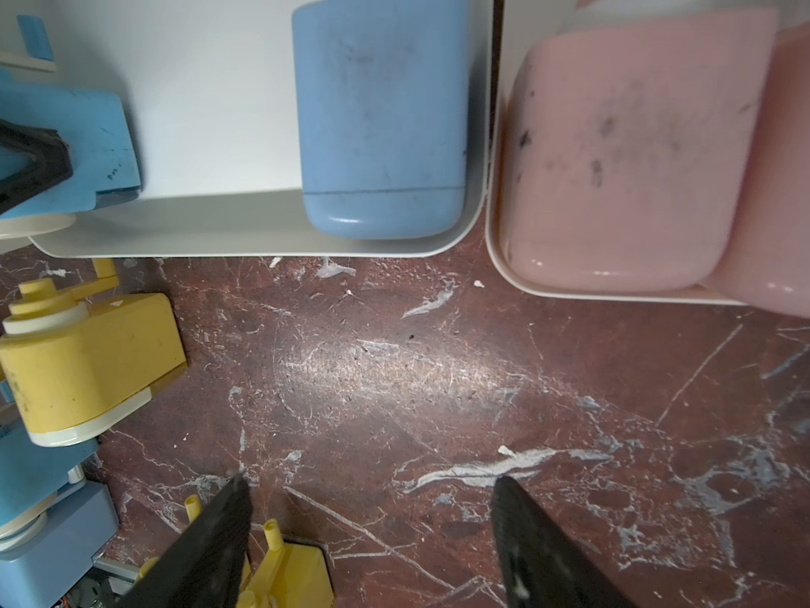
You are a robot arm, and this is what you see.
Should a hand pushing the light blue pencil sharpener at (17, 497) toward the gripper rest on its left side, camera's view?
Yes

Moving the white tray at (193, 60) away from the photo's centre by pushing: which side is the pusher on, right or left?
Right

